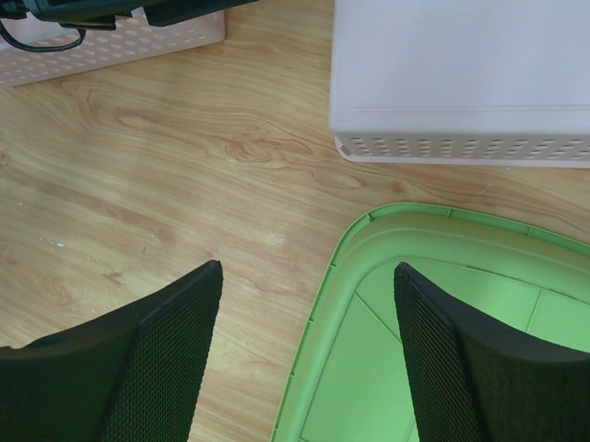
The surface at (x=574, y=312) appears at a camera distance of 0.210 m.
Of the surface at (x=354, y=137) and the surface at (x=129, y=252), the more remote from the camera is the surface at (x=129, y=252).
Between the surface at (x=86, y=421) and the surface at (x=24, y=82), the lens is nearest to the surface at (x=86, y=421).
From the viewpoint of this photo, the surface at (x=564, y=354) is 0.064 m away.
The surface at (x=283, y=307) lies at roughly 0.352 m from the camera.
